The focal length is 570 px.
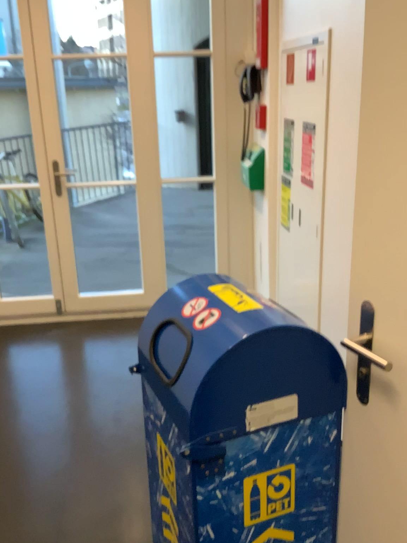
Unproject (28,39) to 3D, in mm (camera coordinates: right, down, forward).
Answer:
(-1065, -1408, 3444)

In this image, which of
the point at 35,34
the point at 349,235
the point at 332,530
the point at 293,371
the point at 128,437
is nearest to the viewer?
the point at 293,371

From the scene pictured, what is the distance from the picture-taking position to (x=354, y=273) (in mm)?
1158

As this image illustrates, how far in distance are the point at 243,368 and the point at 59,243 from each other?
2.89 metres

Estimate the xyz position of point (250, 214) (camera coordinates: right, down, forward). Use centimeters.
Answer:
(32, -38, 380)

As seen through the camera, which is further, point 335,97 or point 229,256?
point 229,256

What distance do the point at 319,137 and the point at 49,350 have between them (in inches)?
85.3

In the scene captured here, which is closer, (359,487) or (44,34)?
(359,487)

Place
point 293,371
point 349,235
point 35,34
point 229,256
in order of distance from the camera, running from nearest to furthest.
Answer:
point 293,371 < point 349,235 < point 35,34 < point 229,256

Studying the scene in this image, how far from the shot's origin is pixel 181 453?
3.93 ft

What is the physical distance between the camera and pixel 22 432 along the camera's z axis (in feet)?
8.92

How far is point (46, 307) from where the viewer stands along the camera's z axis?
4.02m

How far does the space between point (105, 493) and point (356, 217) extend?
5.53ft

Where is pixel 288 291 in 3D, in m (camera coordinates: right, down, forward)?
(0.47, 0.11, 3.20)

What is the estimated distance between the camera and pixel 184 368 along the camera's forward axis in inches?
45.9

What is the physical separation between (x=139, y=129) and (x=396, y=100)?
2800 mm

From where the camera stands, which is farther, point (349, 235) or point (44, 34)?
point (44, 34)

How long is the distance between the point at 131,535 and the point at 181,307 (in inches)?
45.7

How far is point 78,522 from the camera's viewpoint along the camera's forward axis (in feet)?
6.99

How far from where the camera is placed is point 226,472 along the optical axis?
121 cm

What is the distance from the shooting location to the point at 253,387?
1.17 metres

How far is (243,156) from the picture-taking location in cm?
376

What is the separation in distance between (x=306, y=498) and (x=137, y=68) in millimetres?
2926
